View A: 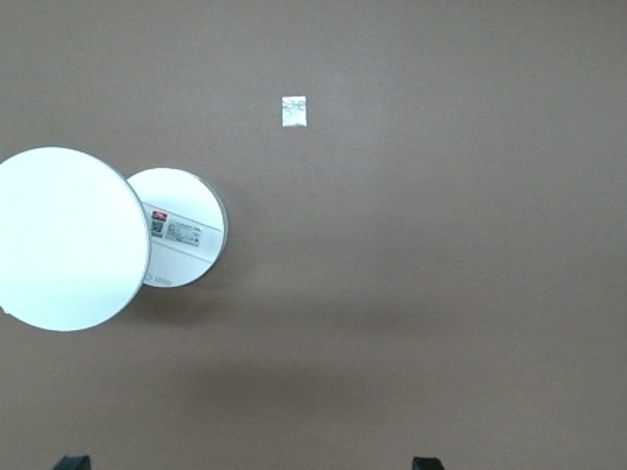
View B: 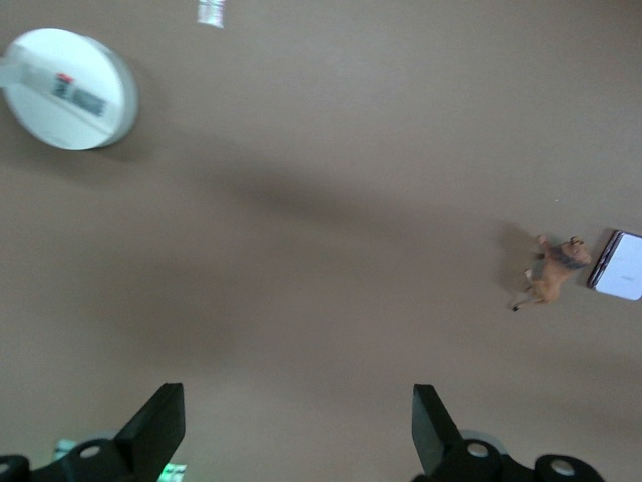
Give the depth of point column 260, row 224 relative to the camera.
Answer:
about 491 mm
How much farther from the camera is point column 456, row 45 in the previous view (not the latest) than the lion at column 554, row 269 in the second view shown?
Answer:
81 mm
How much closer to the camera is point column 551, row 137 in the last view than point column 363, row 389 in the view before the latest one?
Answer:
113 mm
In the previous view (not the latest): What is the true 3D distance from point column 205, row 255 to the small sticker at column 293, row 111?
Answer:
about 169 mm
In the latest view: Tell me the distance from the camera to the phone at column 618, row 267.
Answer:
about 518 mm
